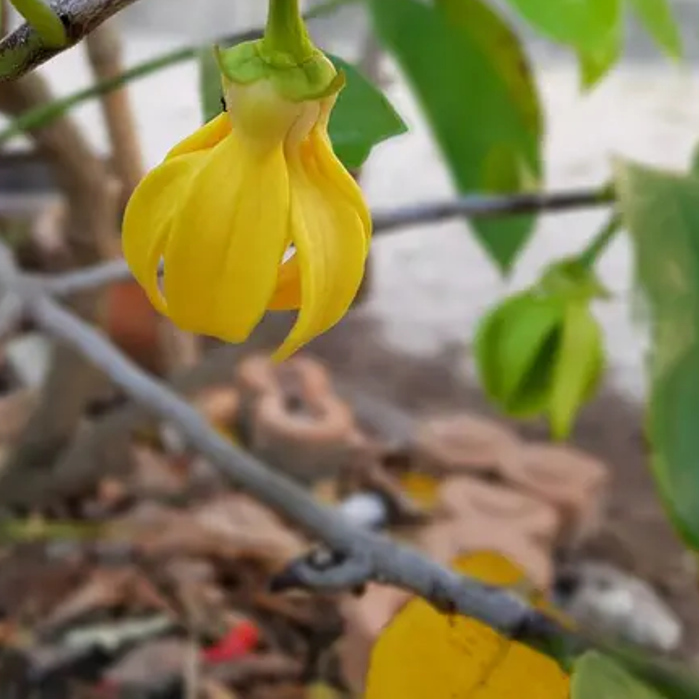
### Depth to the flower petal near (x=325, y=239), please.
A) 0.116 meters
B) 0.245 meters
B)

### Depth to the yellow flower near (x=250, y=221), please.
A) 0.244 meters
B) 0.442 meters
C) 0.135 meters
A)

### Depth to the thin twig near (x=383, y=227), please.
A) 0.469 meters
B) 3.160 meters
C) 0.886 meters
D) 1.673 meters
A)

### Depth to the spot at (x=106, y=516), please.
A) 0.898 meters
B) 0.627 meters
B)

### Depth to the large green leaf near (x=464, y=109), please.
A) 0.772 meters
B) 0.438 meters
B)

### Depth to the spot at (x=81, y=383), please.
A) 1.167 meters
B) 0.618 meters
B)

